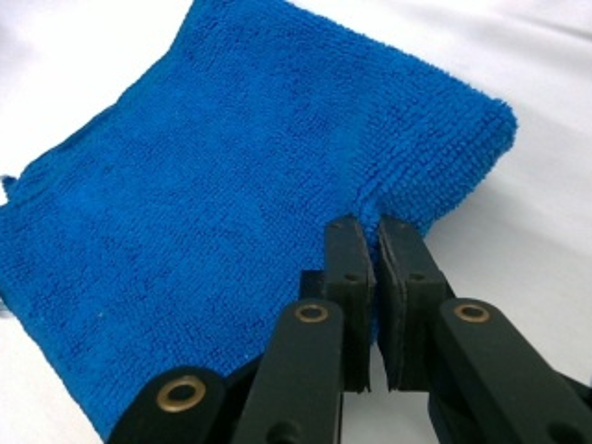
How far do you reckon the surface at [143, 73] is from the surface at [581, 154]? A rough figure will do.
roughly 194 mm
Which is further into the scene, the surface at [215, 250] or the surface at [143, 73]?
The surface at [143, 73] sits farther back.
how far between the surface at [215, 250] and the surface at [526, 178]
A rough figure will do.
The distance is about 103 mm.
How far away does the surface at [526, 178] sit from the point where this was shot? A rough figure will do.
Approximately 127 mm.
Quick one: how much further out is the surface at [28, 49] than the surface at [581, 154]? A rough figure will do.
It's 119 mm deeper.
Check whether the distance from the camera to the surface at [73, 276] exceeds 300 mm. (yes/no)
no
